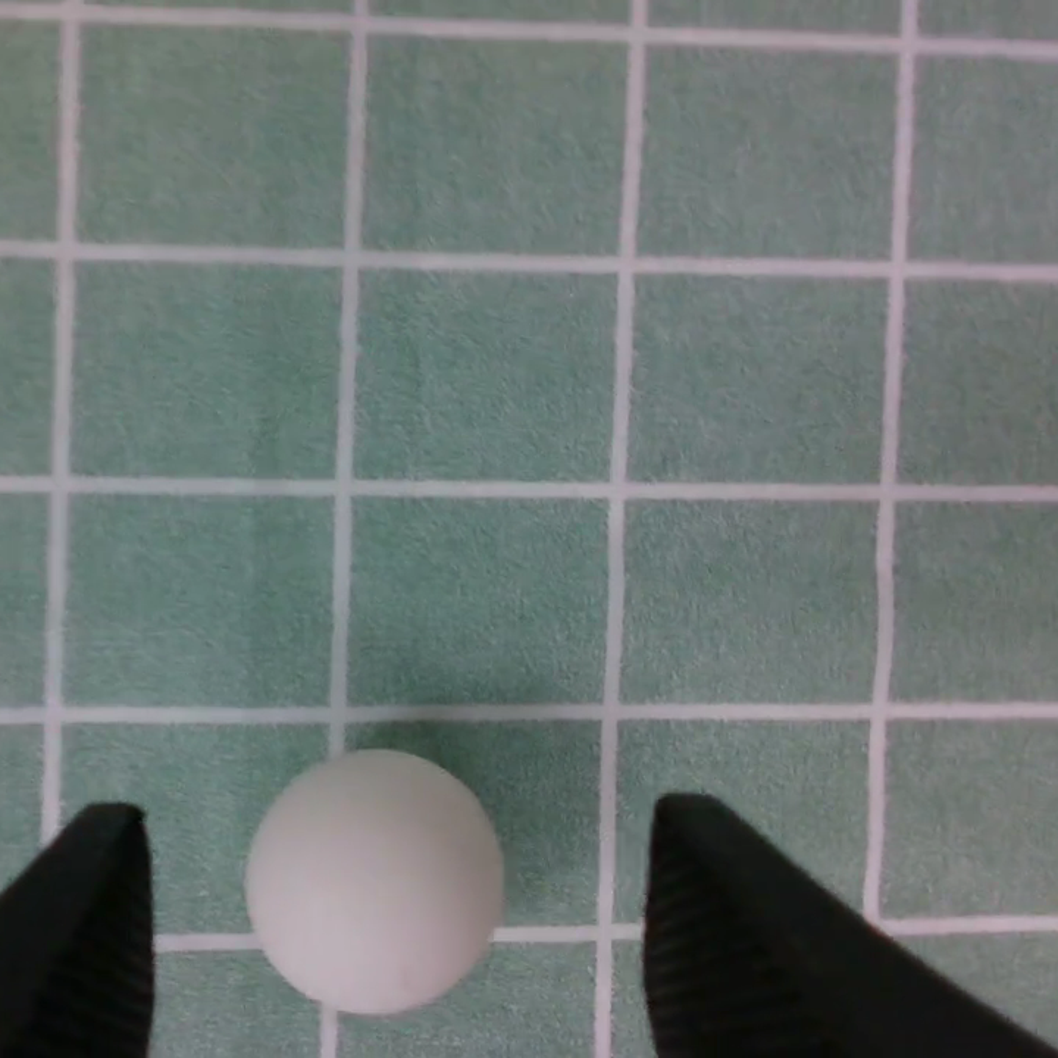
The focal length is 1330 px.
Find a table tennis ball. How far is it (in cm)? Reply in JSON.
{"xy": [378, 864], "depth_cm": 20.0}
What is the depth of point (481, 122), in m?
0.231
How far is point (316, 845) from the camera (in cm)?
20.3
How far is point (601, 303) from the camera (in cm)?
23.4
